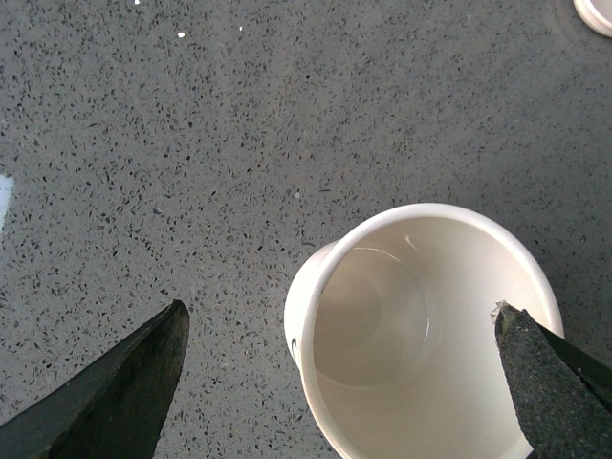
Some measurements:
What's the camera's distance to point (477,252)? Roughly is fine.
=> Maybe 15 centimetres.
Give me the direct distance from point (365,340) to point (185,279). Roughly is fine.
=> Around 10 centimetres.
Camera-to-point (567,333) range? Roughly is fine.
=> The depth is 23 centimetres.
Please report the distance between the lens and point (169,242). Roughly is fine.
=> About 20 centimetres.
